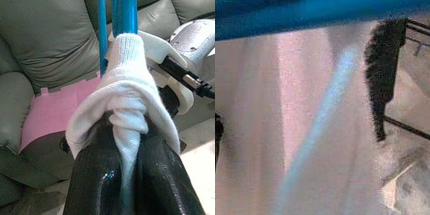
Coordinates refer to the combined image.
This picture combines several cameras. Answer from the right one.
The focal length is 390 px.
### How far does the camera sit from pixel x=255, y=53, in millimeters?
91 mm

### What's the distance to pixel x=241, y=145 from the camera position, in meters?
0.102 m

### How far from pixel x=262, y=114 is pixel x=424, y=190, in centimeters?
97.8 cm

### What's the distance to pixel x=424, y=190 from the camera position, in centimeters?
101.4 cm

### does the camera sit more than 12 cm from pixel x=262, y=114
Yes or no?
No

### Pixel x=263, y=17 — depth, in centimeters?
6.6 cm

